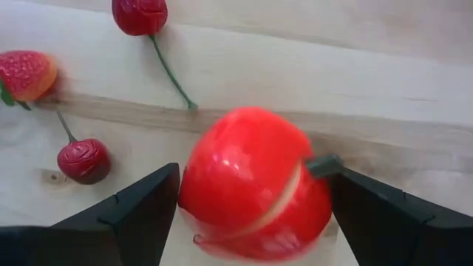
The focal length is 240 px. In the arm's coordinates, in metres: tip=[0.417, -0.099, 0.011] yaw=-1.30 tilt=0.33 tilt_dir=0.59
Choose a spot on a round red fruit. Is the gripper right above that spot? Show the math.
Round red fruit: at (251, 185)
Going straight down, the gripper lands at: (258, 172)
Error right in the image ≈ -0.002 m
Error up in the image ≈ 0.001 m
Image right, in the arm's axes = (cos(yaw), sin(yaw)) = (cos(-1.30), sin(-1.30)) = (0.267, -0.964)
Image up, in the arm's axes = (-sin(yaw), cos(yaw)) = (0.964, 0.267)
Move = error right * image right + error up * image up = -0.002 * (0.267, -0.964) + 0.001 * (0.964, 0.267) = (0.000, 0.002) m
Goal = tip + move = (0.417, -0.099) + (0.000, 0.002) = (0.417, -0.097) m
Length of the move = sqrt(0.000^2 + 0.002^2) = 0.002 m
Lined up (within 0.02 m)? 0.002 < 0.02, so yes
